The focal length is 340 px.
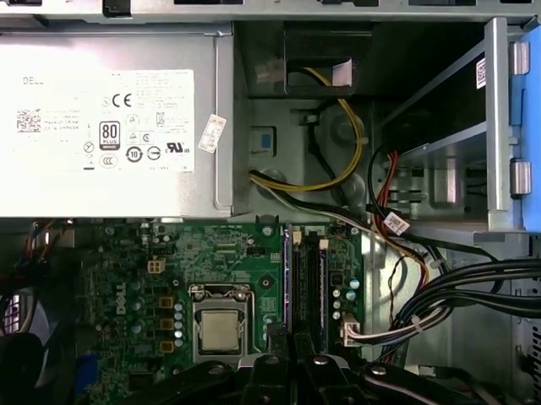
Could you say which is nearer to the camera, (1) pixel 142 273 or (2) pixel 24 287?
(2) pixel 24 287

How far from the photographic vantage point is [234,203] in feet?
0.477

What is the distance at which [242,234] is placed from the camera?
0.920 feet

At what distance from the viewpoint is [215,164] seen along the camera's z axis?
13.8 centimetres

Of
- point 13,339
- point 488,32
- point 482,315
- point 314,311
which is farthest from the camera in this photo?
point 482,315

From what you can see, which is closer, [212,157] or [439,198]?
[212,157]

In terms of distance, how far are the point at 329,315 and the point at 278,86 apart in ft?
0.615

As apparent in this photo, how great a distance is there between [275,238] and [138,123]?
0.540 ft

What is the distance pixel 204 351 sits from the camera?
0.899 feet

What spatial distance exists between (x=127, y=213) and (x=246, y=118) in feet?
0.395

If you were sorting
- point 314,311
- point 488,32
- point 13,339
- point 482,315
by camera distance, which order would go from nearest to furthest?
point 488,32
point 13,339
point 314,311
point 482,315

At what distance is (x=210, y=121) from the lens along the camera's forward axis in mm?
138

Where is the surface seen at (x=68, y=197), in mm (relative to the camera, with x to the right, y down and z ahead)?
(-84, -3, 139)

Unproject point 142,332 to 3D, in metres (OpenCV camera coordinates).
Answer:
(-0.105, 0.105, 0.278)

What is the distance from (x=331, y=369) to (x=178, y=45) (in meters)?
0.135

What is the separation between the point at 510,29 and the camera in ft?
0.444

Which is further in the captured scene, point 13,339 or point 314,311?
point 314,311

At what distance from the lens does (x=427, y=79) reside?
0.712 ft

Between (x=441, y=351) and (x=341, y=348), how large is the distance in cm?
9.9

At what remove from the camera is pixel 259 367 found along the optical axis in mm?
103

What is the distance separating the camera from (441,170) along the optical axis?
0.936ft

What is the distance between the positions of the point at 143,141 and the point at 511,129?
0.496ft

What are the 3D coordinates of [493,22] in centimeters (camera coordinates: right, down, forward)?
(8.9, -7.3, 13.1)
